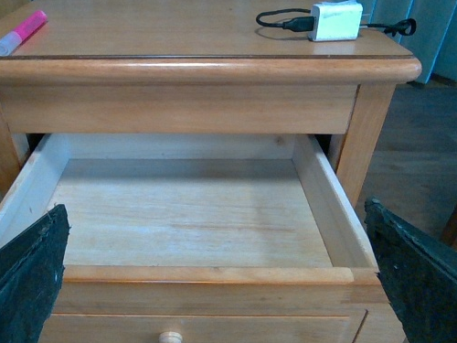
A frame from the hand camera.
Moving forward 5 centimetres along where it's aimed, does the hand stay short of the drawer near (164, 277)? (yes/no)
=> Yes.
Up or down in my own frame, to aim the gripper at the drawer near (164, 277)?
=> Down.
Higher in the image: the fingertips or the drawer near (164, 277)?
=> The fingertips.
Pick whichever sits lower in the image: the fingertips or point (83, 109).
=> The fingertips.
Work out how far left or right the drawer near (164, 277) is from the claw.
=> 0.8 inches left.
